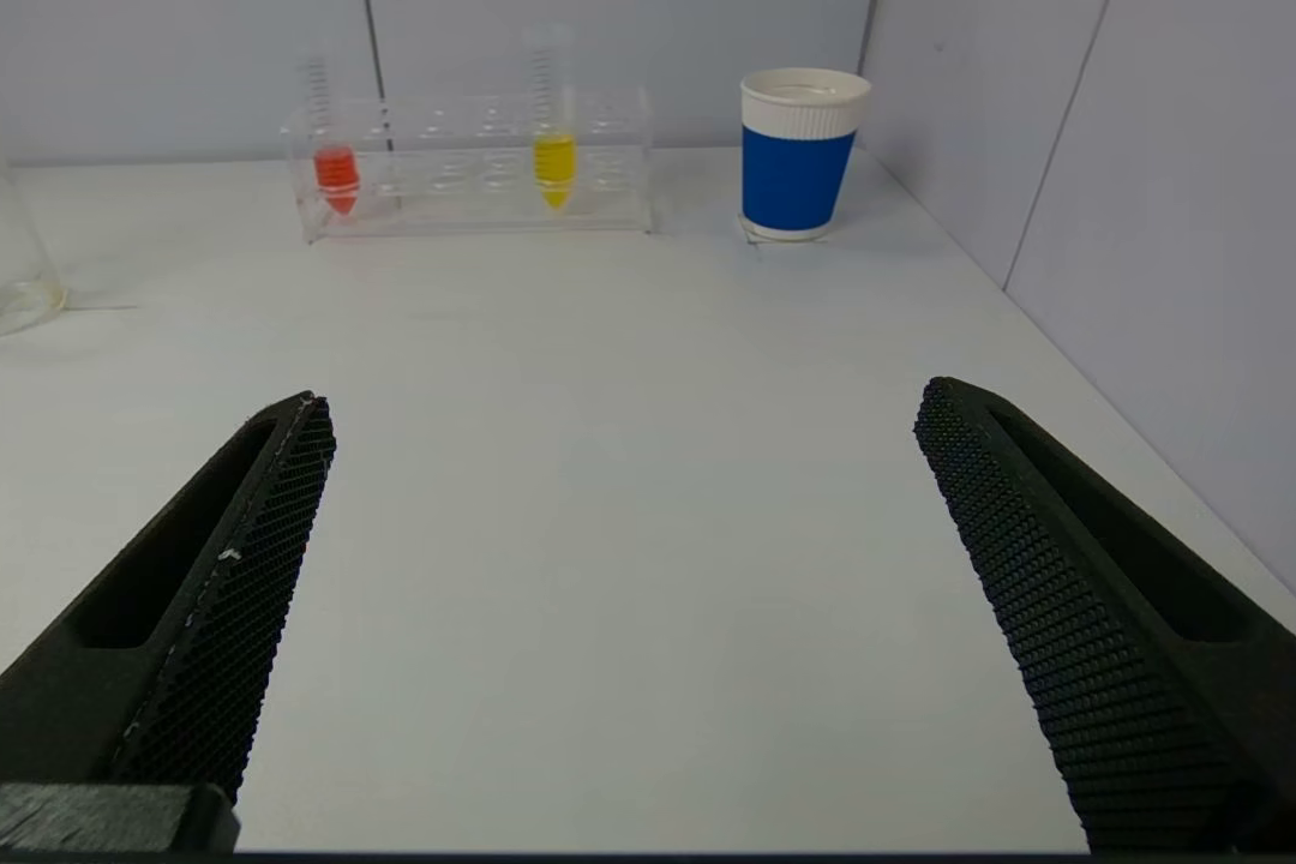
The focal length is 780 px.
Input: In the real world, how wide is the cup at (802, 103) in centimeters? Tell me briefly.
Output: 6 cm or so.
Input: What is the distance between the camera and the cup at (802, 103) in centimeters? Tell me briefly.
Output: 45 cm, roughly.
Input: What's your best estimate of how long the cup at (802, 103) is in centimeters? Answer in a sentence.
Output: It's about 11 cm long.
